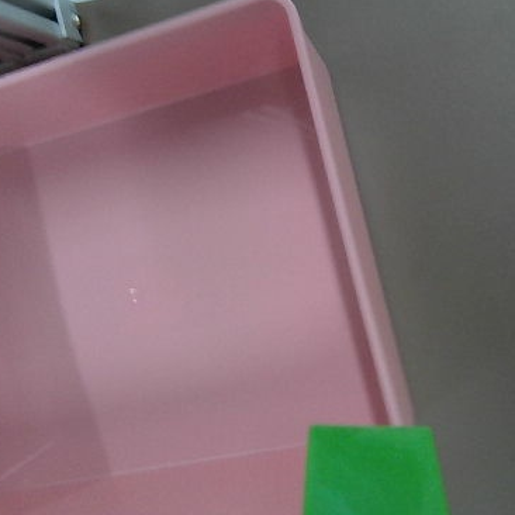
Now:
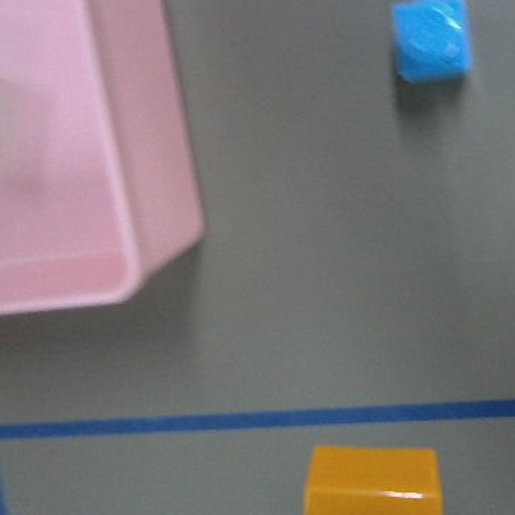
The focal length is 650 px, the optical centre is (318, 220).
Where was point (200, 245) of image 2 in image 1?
hidden
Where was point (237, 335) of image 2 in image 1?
out of view
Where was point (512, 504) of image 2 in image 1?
out of view
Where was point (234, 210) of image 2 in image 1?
[447, 396]
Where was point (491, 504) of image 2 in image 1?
out of view
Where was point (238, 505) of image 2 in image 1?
out of view
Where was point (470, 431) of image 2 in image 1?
out of view
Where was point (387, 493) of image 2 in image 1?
out of view
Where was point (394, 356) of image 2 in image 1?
out of view
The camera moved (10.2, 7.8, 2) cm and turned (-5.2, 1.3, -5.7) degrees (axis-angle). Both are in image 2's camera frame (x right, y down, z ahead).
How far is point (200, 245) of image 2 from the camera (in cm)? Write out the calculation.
Match in image 1: hidden, so can't triangulate
Estimated depth ≈ 36.4 cm
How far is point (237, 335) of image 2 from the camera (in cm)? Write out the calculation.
Match in image 1: out of view, so can't triangulate
Estimated depth ≈ 36.6 cm
